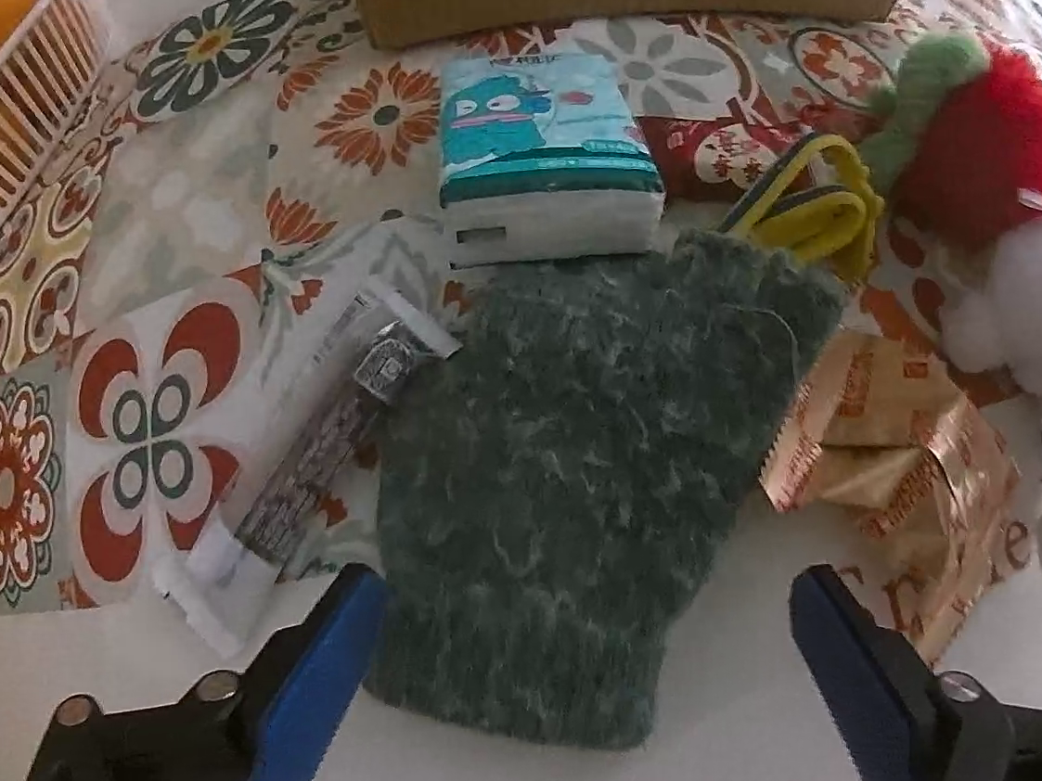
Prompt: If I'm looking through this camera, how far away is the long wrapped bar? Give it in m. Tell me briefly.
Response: 0.134 m, roughly.

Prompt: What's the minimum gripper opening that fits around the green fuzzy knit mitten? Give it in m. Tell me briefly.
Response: Close to 0.083 m.

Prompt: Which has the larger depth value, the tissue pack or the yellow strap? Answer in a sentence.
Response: The yellow strap is more distant.

